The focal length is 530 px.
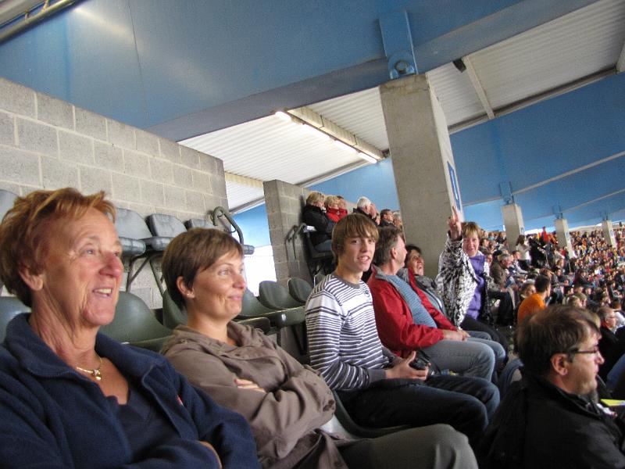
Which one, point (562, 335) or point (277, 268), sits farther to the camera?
point (277, 268)

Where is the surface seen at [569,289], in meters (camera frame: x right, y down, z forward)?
(5.61, 1.20, 11.59)

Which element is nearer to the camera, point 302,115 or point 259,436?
point 259,436

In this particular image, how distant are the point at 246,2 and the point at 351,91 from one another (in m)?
1.46

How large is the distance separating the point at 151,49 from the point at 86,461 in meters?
6.15

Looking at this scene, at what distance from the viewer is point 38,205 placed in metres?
1.04

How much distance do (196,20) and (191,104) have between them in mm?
919

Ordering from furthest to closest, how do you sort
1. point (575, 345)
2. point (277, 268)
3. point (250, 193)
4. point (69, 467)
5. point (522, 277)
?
point (250, 193), point (522, 277), point (277, 268), point (575, 345), point (69, 467)

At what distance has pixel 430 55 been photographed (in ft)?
17.2

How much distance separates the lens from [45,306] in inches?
40.4

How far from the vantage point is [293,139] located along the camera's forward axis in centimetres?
1155

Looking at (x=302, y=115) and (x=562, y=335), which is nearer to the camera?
(x=562, y=335)

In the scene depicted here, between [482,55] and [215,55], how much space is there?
202 inches

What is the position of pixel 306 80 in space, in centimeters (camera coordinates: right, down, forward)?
(-6, -157, 543)

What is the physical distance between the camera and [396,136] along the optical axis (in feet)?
17.7

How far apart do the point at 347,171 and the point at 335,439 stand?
43.4 ft

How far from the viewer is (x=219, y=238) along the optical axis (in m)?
1.53

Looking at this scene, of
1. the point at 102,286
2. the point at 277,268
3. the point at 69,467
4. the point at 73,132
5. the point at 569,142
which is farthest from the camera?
the point at 569,142

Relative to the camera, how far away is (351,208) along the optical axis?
7.91m

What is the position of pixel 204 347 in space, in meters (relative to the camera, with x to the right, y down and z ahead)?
(-0.28, 0.29, 1.37)

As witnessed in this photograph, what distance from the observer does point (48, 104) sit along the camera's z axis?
11.1ft

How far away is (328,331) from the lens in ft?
6.23

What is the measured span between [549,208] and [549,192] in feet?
6.73
